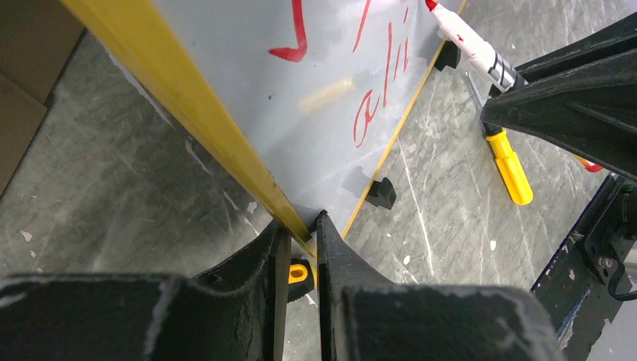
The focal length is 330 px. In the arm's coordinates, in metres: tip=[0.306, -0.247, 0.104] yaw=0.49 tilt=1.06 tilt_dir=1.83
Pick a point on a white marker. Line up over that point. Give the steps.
White marker: at (487, 60)
Spot straight below the gripper: (260, 221)
Gap right in the image ~ 0.069 m
Gap up in the image ~ 0.072 m
Image right, in the arm's axes = (cos(yaw), sin(yaw)) = (cos(0.49), sin(0.49)) = (0.882, 0.471)
Image up, in the arm's axes = (-sin(yaw), cos(yaw)) = (-0.471, 0.882)
Move = gap right * image right + gap up * image up = 0.069 * (0.882, 0.471) + 0.072 * (-0.471, 0.882) = (0.027, 0.096) m
Goal = tip + move = (0.306, -0.247) + (0.027, 0.096) = (0.333, -0.151) m
Length of the move = sqrt(0.027**2 + 0.096**2) = 0.100 m
Lined up already (within 0.02 m)? 0.100 >= 0.02, so no
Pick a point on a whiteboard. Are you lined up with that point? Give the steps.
Whiteboard: at (312, 67)
Spot straight below the gripper: (260, 221)
Gap right in the image ~ -0.023 m (as if seen from straight overhead; perspective puts the point's pixel right of the landing spot)
Gap up in the image ~ 0.040 m
Image right, in the arm's axes = (cos(yaw), sin(yaw)) = (cos(0.49), sin(0.49)) = (0.882, 0.471)
Image up, in the arm's axes = (-sin(yaw), cos(yaw)) = (-0.471, 0.882)
Move = gap right * image right + gap up * image up = -0.023 * (0.882, 0.471) + 0.040 * (-0.471, 0.882) = (-0.039, 0.024) m
Goal = tip + move = (0.306, -0.247) + (-0.039, 0.024) = (0.267, -0.223) m
Length of the move = sqrt((-0.039)**2 + 0.024**2) = 0.046 m
Lined up (within 0.02 m)? 0.046 >= 0.02, so no
